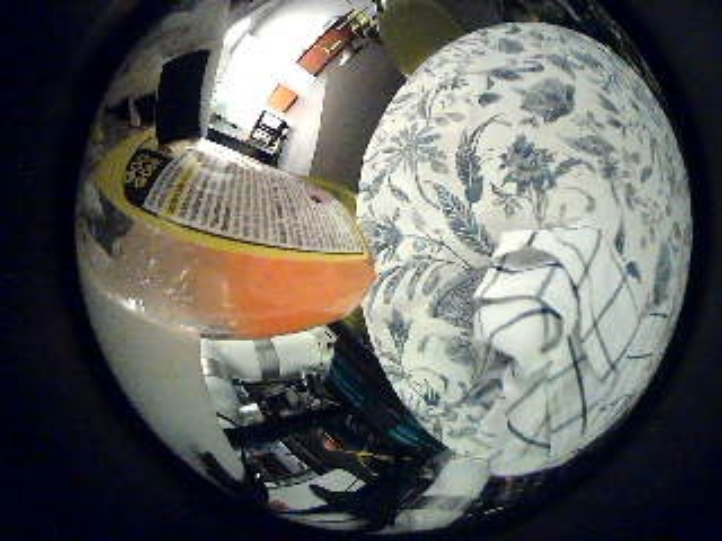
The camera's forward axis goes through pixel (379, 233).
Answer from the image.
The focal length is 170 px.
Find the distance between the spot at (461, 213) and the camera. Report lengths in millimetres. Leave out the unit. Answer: 196
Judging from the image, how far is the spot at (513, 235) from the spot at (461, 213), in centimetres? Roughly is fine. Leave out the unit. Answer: 7
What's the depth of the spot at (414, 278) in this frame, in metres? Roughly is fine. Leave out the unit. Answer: 0.21
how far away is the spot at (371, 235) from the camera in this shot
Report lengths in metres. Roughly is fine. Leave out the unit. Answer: 0.27
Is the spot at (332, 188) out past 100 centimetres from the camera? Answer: No
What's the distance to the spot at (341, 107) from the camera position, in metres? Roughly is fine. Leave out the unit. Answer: 2.46
